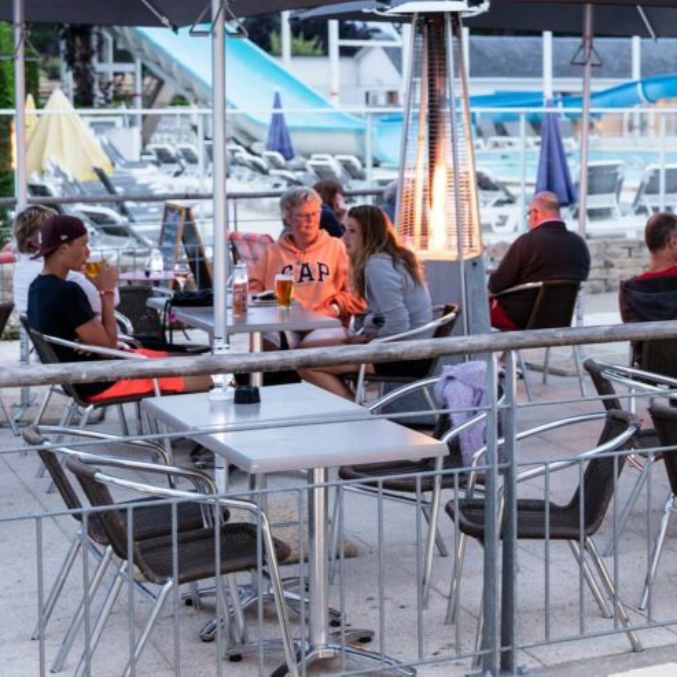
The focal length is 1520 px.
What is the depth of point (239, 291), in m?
7.11
